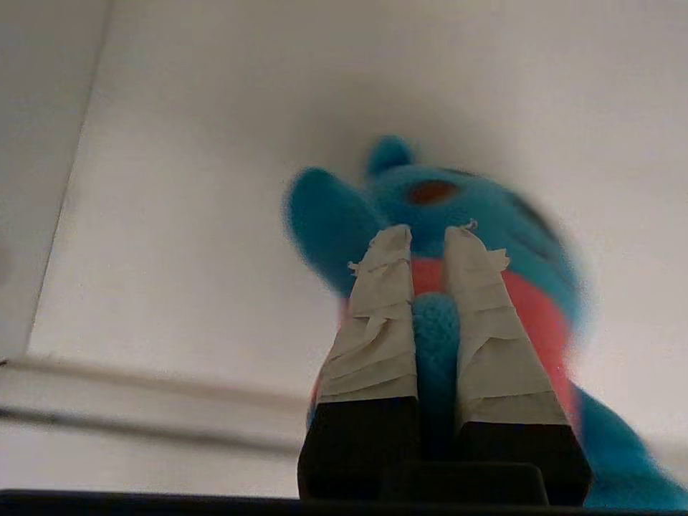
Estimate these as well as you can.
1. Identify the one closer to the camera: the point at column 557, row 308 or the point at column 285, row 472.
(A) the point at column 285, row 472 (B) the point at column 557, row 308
B
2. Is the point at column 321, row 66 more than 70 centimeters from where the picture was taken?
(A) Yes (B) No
B
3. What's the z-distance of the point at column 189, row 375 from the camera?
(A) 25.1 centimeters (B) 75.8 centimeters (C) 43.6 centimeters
A
